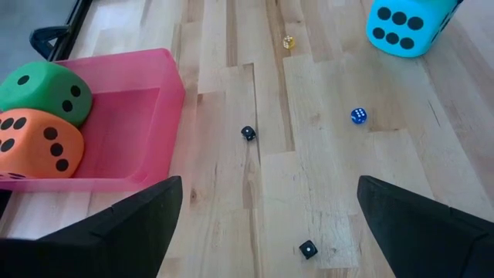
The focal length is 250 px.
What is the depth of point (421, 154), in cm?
27.3
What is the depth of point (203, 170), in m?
0.31
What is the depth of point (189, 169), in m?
0.32
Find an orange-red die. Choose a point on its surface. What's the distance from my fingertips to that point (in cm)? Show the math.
Where the fingertips would meet: at (272, 185), depth ≈ 11.0 cm
Orange-red die: at (42, 145), depth ≈ 29.9 cm
Forward = object depth - fingertip depth = 29.9 - 11.0 = 18.9 cm
Right of the fingertips ≈ -26.0 cm
Down from the fingertips ≈ -1.4 cm
Total distance = √(forward² + right² + down²) = √(18.9² + (-26.0)² + (-1.4)²) = 32.2 cm
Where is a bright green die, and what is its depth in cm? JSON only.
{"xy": [42, 87], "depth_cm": 32.5}
